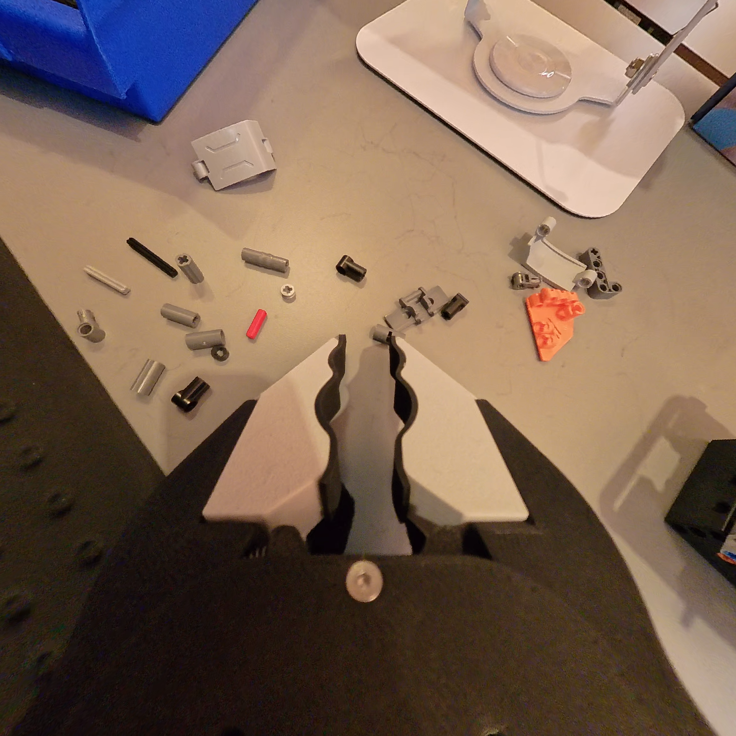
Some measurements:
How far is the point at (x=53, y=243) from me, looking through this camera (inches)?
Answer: Approximately 6.3 in
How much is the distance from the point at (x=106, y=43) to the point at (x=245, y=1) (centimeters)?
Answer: Approximately 13.4 cm
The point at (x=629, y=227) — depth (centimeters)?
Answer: Approximately 20.7 cm
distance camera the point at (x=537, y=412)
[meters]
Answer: Approximately 0.163 m
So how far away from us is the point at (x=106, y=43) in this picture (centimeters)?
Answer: Approximately 14.3 cm
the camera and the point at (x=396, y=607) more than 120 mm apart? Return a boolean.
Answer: False
